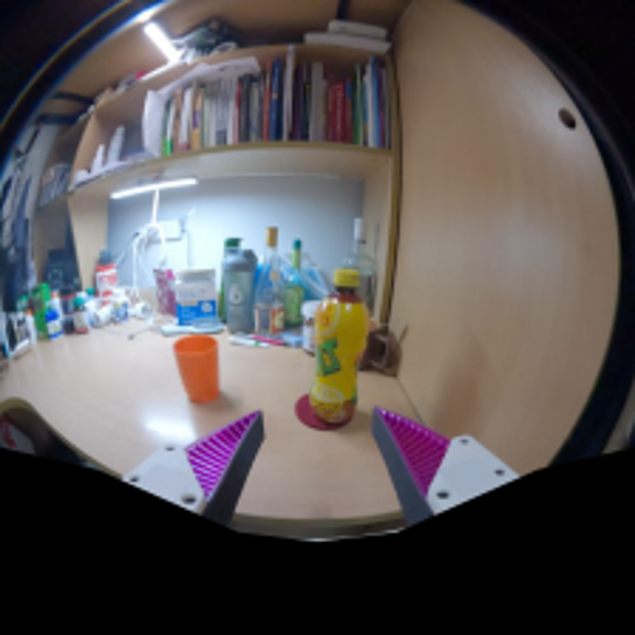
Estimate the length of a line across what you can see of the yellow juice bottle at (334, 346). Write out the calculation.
True size ≈ 5.6 cm
Opposite edges: (316, 345), (361, 348)
Size in the image = √((361 − 316)² + (348 − 345)²) = 45 px
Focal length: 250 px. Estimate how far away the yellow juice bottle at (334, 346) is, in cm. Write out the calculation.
Depth = focal length × true size / size in the image = 250 × 5.6 / 45 = 31.1 cm
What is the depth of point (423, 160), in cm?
34.7
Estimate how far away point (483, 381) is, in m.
0.223
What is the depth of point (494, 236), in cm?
20.6
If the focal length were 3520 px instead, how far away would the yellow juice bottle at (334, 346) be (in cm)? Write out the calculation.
Depth = focal length × true size / size in the image = 3520 × 5.6 / 45 = 438.0 cm
